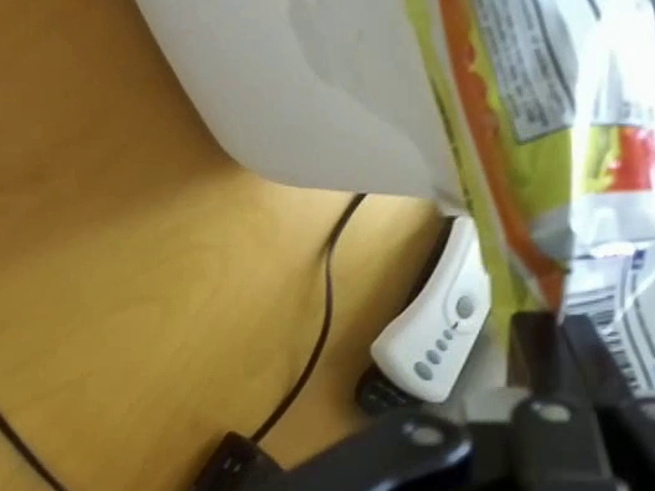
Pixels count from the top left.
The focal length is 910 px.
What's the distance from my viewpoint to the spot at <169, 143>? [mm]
564 millimetres

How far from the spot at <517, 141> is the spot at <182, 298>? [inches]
16.8 inches

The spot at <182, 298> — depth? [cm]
56.7 centimetres

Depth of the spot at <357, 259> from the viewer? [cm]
63.4 centimetres

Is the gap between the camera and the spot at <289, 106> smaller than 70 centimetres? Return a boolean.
true

